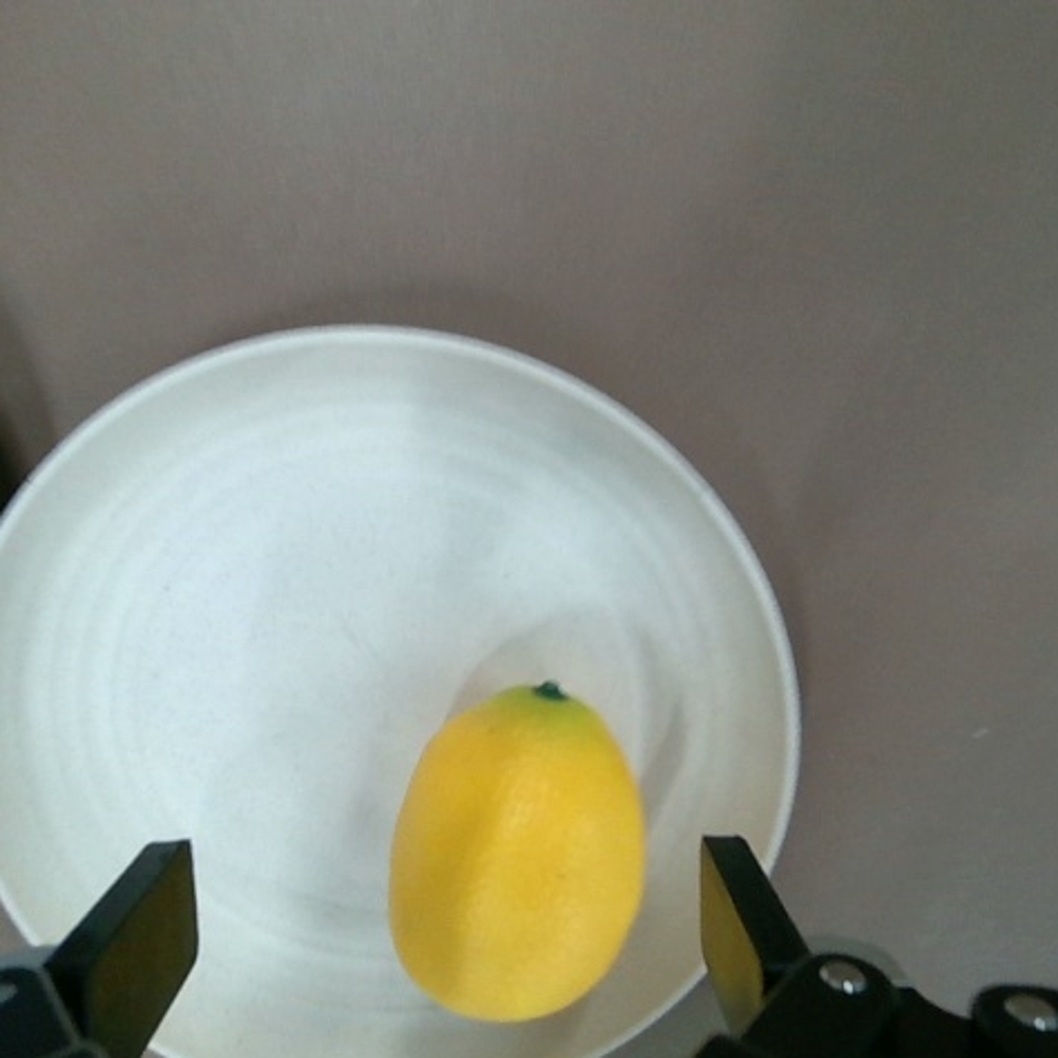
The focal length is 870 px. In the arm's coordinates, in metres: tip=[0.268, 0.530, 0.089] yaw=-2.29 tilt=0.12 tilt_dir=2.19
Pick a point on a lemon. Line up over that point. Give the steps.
Lemon: at (516, 849)
Going straight down, the gripper lands at: (460, 768)
Error right in the image: about 0.013 m
Error up in the image: about -0.013 m
Image right, in the arm's axes = (cos(yaw), sin(yaw)) = (cos(-2.29), sin(-2.29)) = (-0.659, -0.752)
Image up, in the arm's axes = (-sin(yaw), cos(yaw)) = (0.752, -0.659)
Move = error right * image right + error up * image up = 0.013 * (-0.659, -0.752) + (-0.013) * (0.752, -0.659) = (-0.018, -0.001) m
Goal = tip + move = (0.268, 0.530) + (-0.018, -0.001) = (0.250, 0.529) m
Length of the move = sqrt((-0.018)^2 + (-0.001)^2) = 0.018 m
Lined up to begin with (within 0.02 m)? 0.018 < 0.02, so yes
